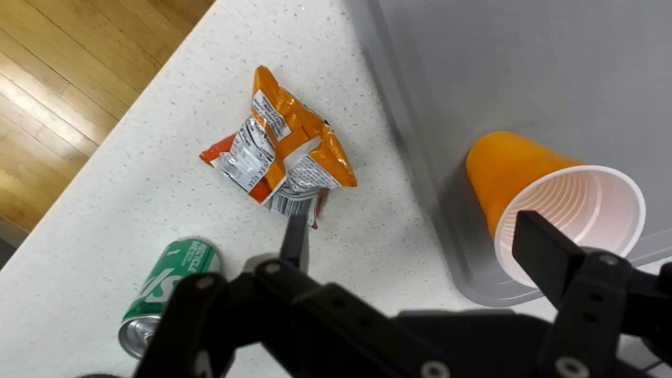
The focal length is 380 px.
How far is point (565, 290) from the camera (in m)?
0.13
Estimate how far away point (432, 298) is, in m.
0.42
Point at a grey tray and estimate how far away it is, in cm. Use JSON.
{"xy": [542, 69], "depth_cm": 31.3}
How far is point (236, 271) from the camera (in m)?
0.39
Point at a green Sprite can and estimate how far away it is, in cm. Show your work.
Pixel: (190, 258)
Edges: (119, 339), (208, 243)
Size in the image = √((208 - 119)² + (339 - 243)²) = 131 px
Physical size ≈ 11.0 cm
Depth = focal length × physical size / size in the image = 380 × 11.0 / 131 = 31.9 cm
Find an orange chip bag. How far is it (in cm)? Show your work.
Pixel: (283, 159)
Edges: (252, 197), (316, 114)
Size in the image = √((316 - 252)² + (197 - 114)²) = 105 px
Physical size ≈ 8.4 cm
Depth = focal length × physical size / size in the image = 380 × 8.4 / 105 = 30.4 cm
